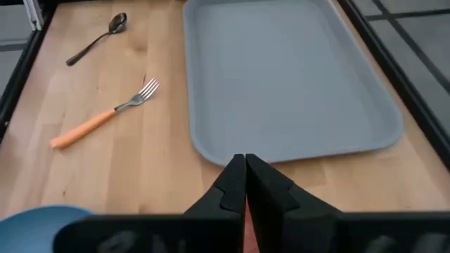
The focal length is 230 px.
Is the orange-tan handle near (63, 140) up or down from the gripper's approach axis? down
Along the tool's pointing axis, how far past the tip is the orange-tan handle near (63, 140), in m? about 0.243 m
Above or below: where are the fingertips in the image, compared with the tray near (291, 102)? below
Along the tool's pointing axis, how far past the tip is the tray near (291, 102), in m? about 0.318 m
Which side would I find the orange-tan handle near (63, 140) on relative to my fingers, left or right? left
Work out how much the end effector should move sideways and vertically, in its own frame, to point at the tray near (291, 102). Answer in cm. right 11.3 cm and down 5.1 cm
